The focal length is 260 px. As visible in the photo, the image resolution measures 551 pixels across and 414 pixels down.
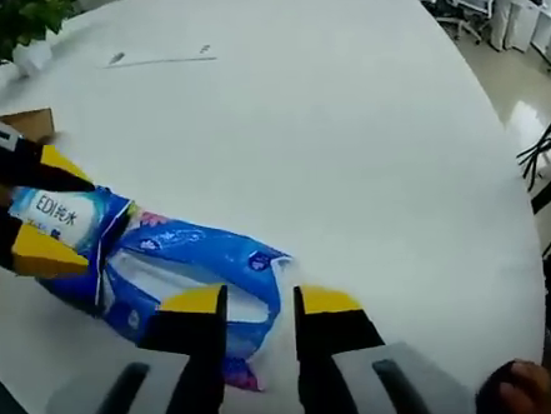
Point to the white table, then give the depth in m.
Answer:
(357, 100), 0.292 m

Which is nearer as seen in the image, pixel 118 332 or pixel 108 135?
pixel 118 332

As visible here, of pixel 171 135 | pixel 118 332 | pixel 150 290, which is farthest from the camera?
pixel 171 135

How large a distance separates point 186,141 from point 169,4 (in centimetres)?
63.2

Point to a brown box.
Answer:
(26, 124)

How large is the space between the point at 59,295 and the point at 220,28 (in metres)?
0.515

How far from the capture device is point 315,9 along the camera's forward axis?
446 millimetres

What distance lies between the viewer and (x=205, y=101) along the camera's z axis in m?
0.307

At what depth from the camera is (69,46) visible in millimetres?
526

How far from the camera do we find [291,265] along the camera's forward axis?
0.207 meters

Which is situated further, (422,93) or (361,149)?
(422,93)

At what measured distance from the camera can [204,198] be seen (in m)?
0.240

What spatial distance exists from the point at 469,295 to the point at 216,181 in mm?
261

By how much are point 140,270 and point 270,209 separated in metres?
0.121

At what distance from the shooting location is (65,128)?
0.315 metres

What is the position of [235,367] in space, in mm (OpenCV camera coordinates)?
(-23, 101, 141)

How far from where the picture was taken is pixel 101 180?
25.7cm

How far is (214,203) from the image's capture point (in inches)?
9.33

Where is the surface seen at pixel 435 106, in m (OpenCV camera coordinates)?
(0.215, -0.123, 0.283)
